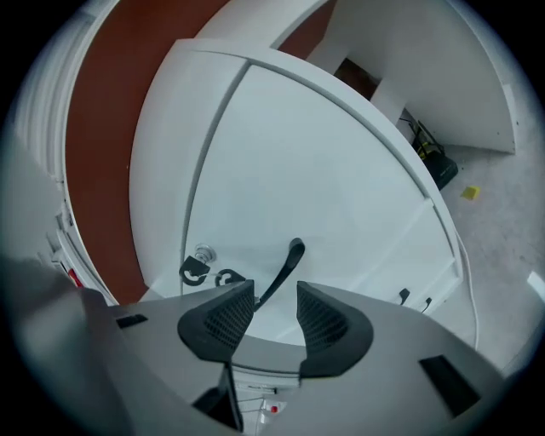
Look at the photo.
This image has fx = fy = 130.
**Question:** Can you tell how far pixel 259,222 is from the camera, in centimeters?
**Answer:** 9.9 centimeters

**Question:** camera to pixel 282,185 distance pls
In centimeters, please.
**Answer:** 8.7 centimeters

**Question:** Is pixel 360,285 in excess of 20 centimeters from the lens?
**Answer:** No

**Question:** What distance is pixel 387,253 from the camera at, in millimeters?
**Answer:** 107 millimeters

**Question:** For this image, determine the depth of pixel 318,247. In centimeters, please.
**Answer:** 10.7 centimeters

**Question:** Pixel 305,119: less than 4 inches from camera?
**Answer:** Yes

